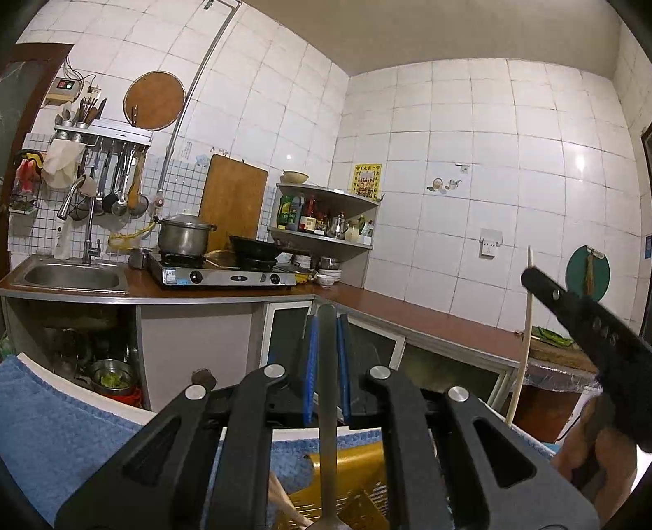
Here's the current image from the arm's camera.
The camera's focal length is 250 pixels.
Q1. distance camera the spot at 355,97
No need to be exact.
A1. Approx. 2.0 m

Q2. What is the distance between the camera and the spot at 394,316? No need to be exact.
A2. Approx. 1.2 m

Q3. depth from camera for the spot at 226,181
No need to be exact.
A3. Approx. 1.4 m

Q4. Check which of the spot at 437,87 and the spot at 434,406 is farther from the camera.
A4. The spot at 437,87

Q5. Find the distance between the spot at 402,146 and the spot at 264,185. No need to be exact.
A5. Approx. 1.1 m

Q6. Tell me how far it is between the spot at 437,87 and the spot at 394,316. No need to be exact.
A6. Approx. 1.7 m

